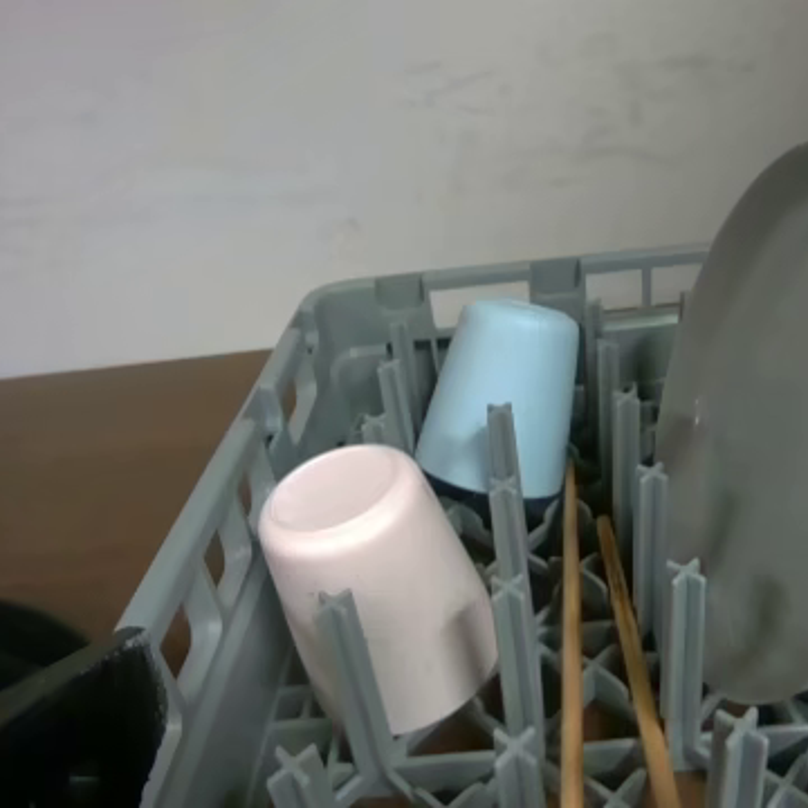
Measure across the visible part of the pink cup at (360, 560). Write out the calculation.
Real size ≈ 10.6 cm
Edge pixels: (310, 459), (440, 720)
Size in pixels = √((440 − 310)² + (720 − 459)²) = 292 px
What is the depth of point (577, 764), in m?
0.238
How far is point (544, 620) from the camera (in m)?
0.308
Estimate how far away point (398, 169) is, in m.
0.567
